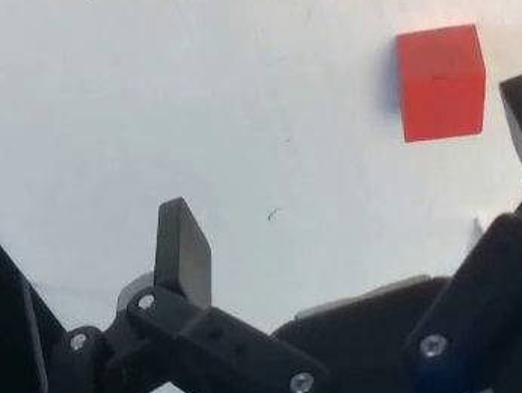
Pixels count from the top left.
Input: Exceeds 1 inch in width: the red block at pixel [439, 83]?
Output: Yes.
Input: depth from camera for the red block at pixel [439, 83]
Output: About 22 inches.
